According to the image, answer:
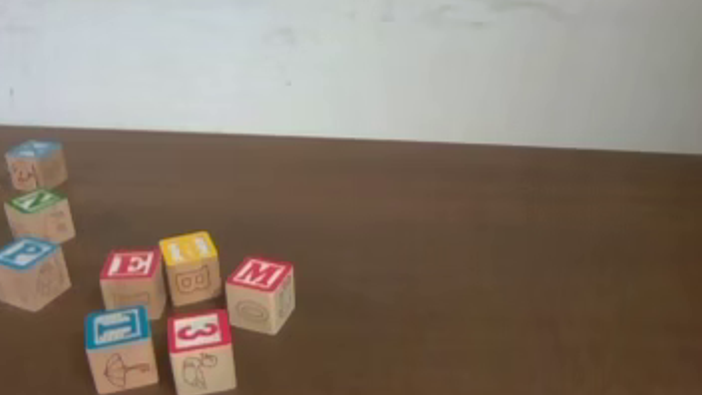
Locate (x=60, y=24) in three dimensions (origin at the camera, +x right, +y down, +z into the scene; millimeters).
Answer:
(-260, -155, 598)

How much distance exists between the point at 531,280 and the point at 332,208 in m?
0.166

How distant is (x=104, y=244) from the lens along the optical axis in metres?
0.462

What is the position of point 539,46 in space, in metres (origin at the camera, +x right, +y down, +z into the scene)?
(0.170, -0.135, 0.579)

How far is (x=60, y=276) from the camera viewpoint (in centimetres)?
40.6

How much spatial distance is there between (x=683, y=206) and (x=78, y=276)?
1.527 feet

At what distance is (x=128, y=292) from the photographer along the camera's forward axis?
0.375 metres

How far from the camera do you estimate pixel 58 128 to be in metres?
0.646

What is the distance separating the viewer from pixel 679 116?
0.602m

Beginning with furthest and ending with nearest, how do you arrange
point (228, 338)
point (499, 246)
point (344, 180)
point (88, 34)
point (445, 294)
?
1. point (88, 34)
2. point (344, 180)
3. point (499, 246)
4. point (445, 294)
5. point (228, 338)

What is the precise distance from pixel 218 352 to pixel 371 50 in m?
0.351

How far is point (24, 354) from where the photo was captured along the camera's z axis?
1.183 feet

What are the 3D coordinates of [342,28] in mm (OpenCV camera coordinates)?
(-7, -150, 583)

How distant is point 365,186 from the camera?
548mm

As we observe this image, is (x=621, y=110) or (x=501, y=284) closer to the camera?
(x=501, y=284)

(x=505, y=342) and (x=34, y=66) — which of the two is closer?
(x=505, y=342)

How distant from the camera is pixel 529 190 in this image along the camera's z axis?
54.5 cm

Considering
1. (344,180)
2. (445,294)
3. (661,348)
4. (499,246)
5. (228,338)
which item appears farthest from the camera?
(344,180)

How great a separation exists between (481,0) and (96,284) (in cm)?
38.5

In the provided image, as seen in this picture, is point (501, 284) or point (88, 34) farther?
point (88, 34)

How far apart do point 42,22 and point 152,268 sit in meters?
0.336

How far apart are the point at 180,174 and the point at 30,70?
7.57 inches

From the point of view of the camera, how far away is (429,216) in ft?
1.652
